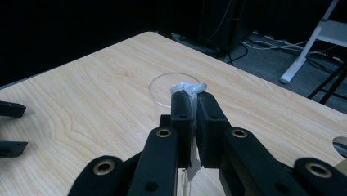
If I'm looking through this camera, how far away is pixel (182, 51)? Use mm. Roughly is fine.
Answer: 491 mm
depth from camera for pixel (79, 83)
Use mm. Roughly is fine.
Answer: 376 mm
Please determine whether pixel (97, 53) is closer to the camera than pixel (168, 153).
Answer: no
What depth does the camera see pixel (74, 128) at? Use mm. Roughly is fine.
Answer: 293 mm
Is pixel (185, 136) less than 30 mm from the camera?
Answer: no
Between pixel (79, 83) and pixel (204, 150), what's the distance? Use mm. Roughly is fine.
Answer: 369 mm
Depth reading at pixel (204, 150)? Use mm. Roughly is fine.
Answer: 80 mm
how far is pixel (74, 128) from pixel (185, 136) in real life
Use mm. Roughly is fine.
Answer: 274 mm
